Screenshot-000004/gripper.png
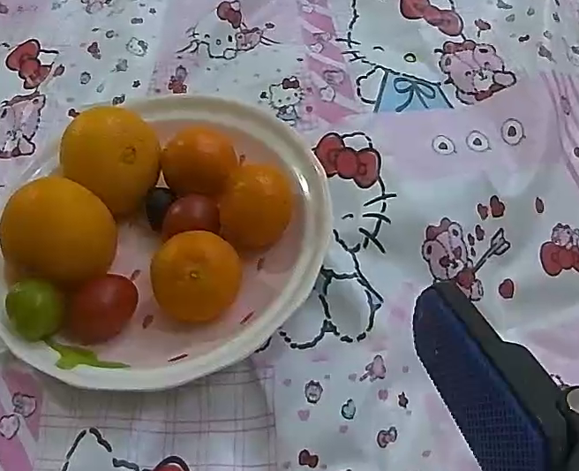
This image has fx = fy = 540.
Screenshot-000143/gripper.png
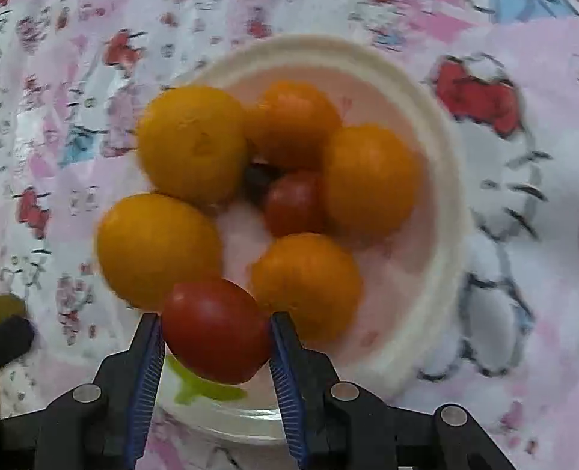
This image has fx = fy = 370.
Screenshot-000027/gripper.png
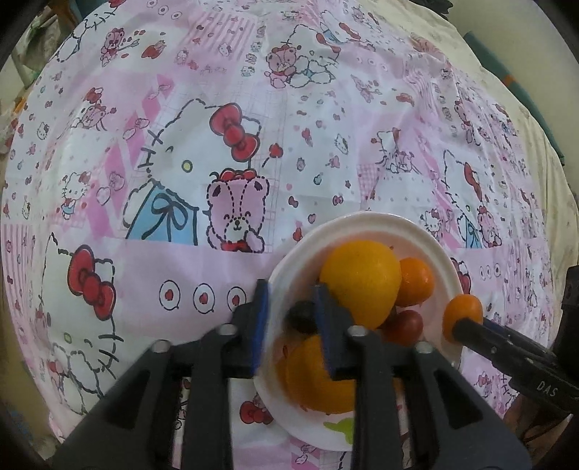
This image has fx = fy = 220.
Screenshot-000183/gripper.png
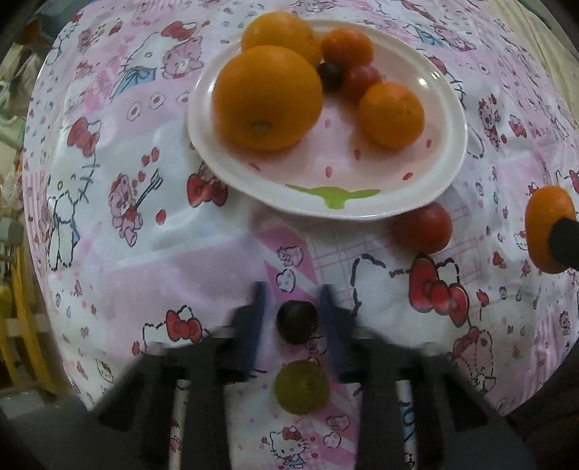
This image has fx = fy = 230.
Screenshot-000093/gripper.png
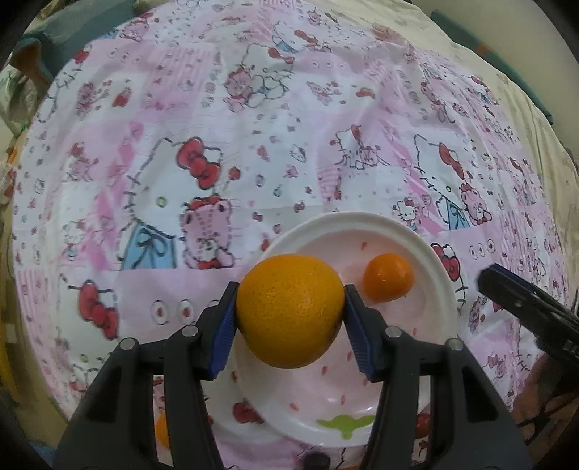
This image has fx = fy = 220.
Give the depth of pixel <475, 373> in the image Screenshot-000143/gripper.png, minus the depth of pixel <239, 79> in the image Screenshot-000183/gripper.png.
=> 3.1 cm
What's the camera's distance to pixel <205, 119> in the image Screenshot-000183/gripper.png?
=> 12.5 cm
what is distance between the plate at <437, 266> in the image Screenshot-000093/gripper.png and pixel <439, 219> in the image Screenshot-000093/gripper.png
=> 6.6 cm
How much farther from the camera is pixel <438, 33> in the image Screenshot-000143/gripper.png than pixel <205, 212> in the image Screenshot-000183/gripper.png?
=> 2.1 cm
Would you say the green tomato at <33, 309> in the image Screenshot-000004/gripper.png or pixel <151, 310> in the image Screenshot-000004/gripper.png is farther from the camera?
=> pixel <151, 310> in the image Screenshot-000004/gripper.png
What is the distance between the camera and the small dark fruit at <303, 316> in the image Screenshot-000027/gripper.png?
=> 13.5 cm
